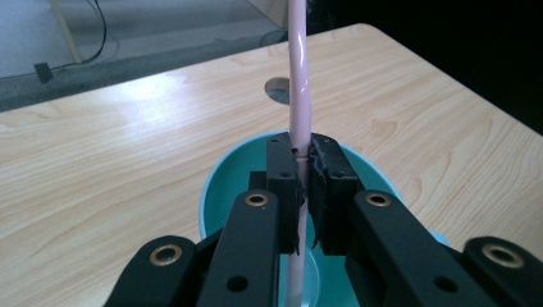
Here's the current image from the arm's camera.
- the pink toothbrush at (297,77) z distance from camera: 9.9cm
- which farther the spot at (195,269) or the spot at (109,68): The spot at (109,68)
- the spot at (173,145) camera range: 24.7cm
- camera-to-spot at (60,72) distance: 118.1cm
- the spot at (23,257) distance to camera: 17.1cm
